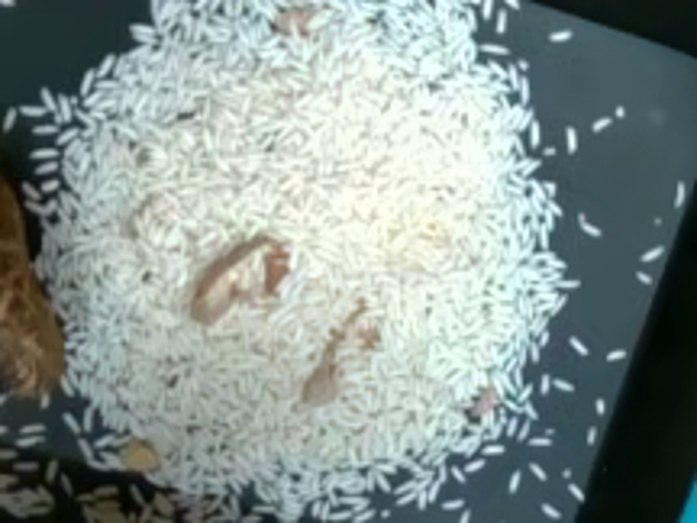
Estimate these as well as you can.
### Range to the spot at x=156, y=30? In cm, please.
26.3 cm

### If I'm looking through this camera, how far away is the spot at x=521, y=159? In cm, please.
27.0 cm

### How far is the spot at x=401, y=92 located from the spot at x=521, y=159? In cm, please.
3.5 cm

### Check: the spot at x=401, y=92 nearer than 40 cm to camera?
yep

### the depth at the spot at x=588, y=305? In cm, please.
27.7 cm

